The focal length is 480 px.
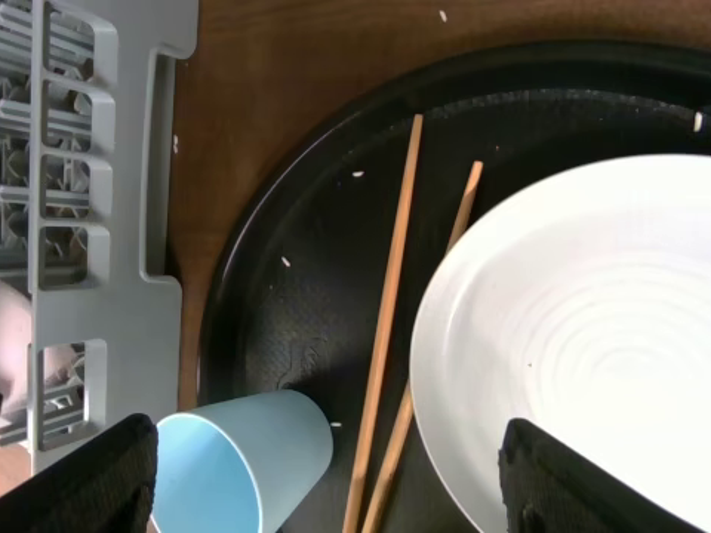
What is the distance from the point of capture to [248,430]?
0.222 metres

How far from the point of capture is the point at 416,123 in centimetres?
24.9

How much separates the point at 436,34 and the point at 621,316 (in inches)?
6.39

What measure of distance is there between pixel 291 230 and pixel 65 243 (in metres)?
0.140

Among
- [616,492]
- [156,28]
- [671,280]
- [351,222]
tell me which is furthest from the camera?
[156,28]

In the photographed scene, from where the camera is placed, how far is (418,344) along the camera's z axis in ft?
0.782

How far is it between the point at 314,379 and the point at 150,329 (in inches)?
4.86

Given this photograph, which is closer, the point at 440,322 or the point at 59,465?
the point at 59,465

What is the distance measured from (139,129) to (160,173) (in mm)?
37

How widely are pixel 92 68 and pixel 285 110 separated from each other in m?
0.116

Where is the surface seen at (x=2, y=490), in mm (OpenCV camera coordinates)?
(-374, 238, 483)

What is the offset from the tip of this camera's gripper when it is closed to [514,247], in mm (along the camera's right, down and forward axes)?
(79, -43, 131)

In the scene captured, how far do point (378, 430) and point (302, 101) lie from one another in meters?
0.197

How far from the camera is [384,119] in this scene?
0.253 metres

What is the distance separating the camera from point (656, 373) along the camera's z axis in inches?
8.15

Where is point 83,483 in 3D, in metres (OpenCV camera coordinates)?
(-0.039, 0.031, 0.066)

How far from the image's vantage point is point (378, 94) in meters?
0.245

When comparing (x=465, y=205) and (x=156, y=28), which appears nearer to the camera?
(x=465, y=205)

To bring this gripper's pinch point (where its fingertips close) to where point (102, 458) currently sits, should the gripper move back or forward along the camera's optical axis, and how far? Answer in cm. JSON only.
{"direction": "back", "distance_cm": 2.3}

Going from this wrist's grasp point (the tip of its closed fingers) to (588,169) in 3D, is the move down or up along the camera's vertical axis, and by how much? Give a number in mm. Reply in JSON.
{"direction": "up", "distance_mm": 74}

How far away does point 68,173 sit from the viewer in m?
0.273

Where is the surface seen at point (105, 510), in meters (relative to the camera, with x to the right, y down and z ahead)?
(-0.040, 0.039, 0.073)

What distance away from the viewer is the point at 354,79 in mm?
272

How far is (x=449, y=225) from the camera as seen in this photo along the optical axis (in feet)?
0.807

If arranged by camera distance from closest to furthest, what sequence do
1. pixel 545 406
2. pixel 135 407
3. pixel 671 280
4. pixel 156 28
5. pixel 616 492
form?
pixel 616 492 → pixel 671 280 → pixel 545 406 → pixel 156 28 → pixel 135 407

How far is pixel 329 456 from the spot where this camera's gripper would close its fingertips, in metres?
0.204

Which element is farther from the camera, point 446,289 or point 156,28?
point 156,28
